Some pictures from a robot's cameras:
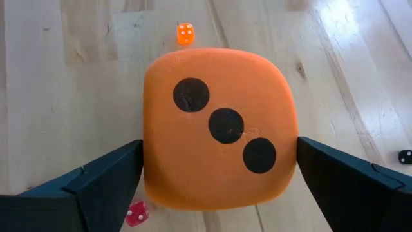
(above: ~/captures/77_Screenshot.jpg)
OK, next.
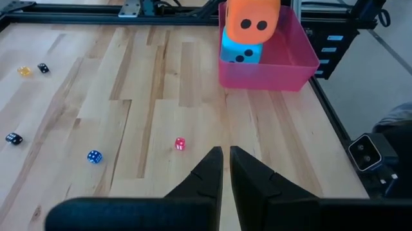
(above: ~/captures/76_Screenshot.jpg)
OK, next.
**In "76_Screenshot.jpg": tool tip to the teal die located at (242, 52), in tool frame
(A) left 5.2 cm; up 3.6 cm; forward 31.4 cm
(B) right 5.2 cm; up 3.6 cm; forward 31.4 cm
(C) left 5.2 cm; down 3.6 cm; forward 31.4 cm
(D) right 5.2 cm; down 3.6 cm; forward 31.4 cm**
B

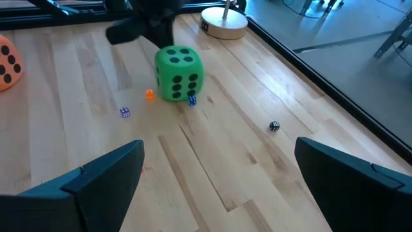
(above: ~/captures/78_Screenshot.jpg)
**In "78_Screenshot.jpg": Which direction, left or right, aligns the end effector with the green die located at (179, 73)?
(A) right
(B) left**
B

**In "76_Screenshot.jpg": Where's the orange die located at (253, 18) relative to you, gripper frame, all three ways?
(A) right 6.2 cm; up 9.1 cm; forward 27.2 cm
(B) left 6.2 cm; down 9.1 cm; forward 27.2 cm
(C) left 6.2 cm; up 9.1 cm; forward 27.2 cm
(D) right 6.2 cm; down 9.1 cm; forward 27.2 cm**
A

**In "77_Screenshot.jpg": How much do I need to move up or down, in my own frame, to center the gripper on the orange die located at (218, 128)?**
up 1.3 cm

